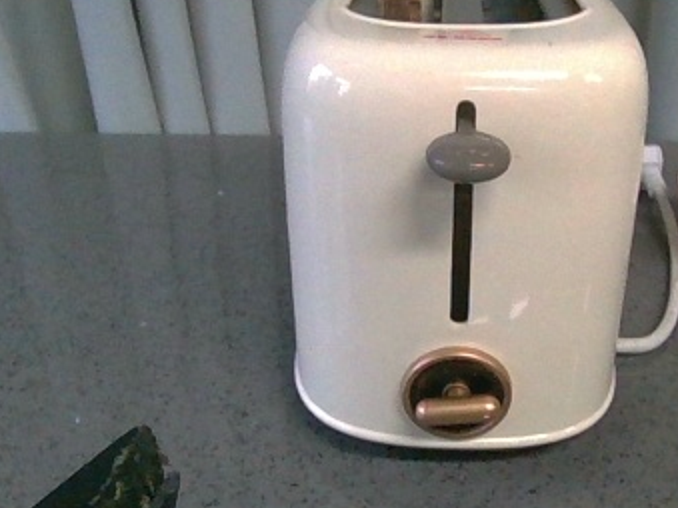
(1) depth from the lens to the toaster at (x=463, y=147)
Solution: I'd estimate 22 cm.
